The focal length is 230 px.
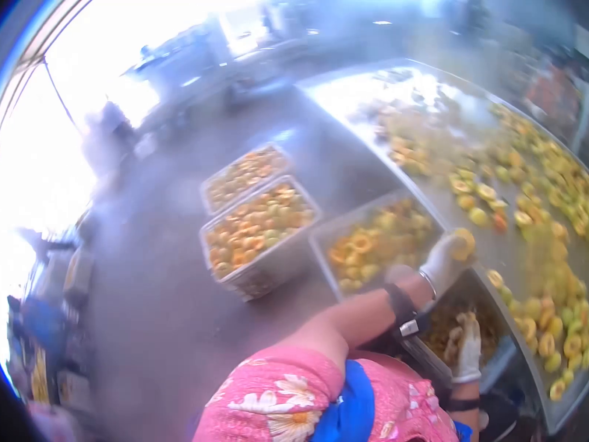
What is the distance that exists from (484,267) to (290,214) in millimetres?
741

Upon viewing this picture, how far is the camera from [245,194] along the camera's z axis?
1105 millimetres

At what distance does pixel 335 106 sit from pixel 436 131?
0.626m

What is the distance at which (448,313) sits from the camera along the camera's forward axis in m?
0.597

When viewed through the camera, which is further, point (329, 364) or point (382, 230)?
point (382, 230)

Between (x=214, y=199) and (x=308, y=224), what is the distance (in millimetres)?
538

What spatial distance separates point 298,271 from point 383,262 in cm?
42.3

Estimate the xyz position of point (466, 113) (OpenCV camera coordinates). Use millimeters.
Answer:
(814, -538, 762)

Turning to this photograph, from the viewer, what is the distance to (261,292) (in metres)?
1.014

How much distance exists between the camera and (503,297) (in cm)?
33.8

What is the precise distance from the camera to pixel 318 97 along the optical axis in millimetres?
1366

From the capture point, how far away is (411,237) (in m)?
0.703

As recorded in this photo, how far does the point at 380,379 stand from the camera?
0.226m

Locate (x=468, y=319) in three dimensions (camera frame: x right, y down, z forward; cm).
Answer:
(36.2, 21.0, 33.6)

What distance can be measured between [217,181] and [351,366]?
116.3 centimetres

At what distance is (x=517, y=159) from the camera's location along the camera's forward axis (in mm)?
537

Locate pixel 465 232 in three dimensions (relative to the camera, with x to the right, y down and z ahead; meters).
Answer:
(0.335, 0.021, 0.354)

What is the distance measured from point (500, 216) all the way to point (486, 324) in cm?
42.2

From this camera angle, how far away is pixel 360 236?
75.7 centimetres
